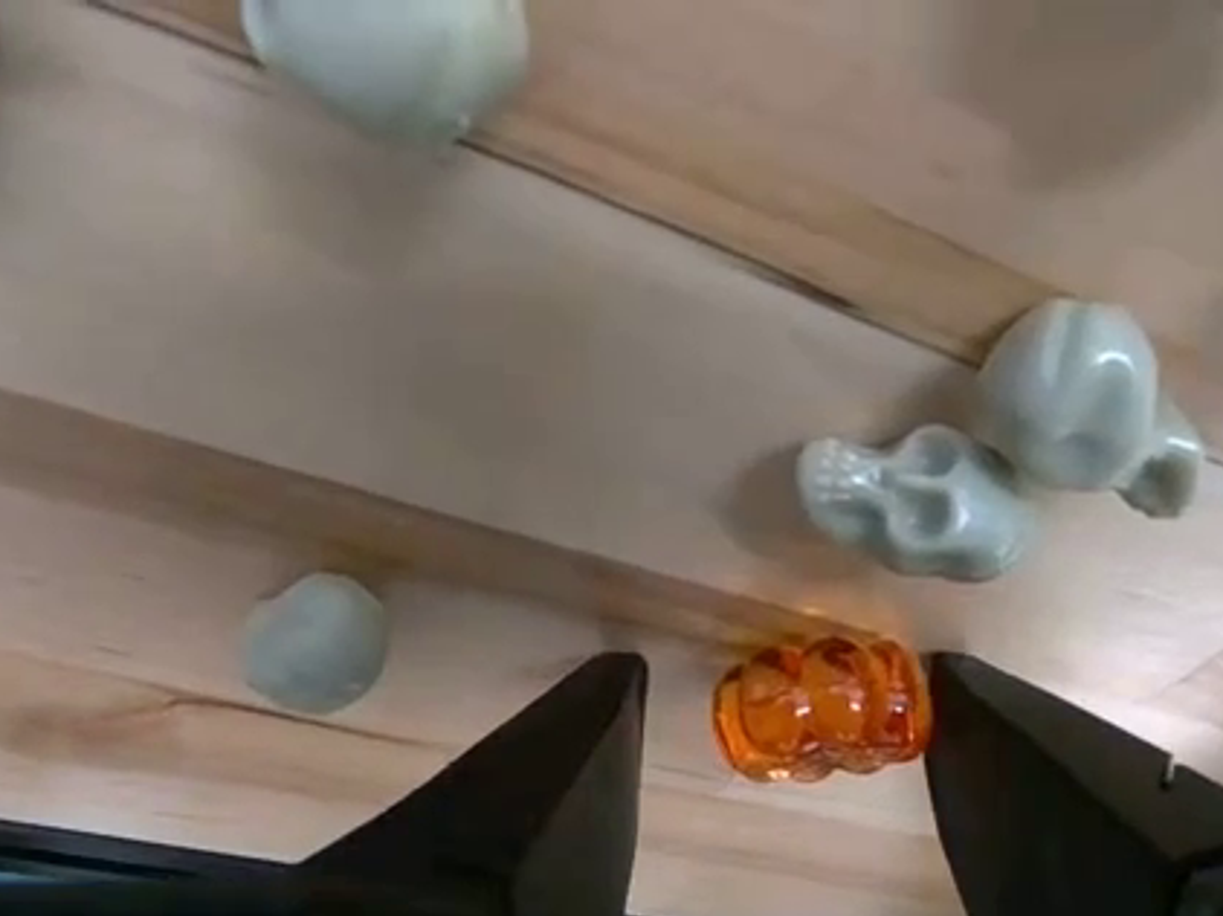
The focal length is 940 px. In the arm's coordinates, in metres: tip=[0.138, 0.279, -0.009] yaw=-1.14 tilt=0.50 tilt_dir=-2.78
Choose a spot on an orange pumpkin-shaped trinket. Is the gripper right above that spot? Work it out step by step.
Orange pumpkin-shaped trinket: at (818, 705)
Going straight down, the gripper lands at: (795, 679)
Offset right in the picture ≈ 0.001 m
Offset up in the picture ≈ 0.009 m (measured in the arm's xy plane; from this camera angle, the point appears below the landing spot)
Picture right, in the arm's axes = (cos(yaw), sin(yaw)) = (cos(-1.14), sin(-1.14)) = (0.418, -0.909)
Picture up, in the arm's axes = (-sin(yaw), cos(yaw)) = (0.909, 0.418)
Move = offset right * picture right + offset up * picture up = 0.001 * (0.418, -0.909) + 0.009 * (0.909, 0.418) = (0.009, 0.003) m
Target = tip + move = (0.138, 0.279) + (0.009, 0.003) = (0.147, 0.282) m
Length of the move = sqrt(0.009^2 + 0.003^2) = 0.009 m
Lined up (within 0.02 m)? 0.009 < 0.02, so yes
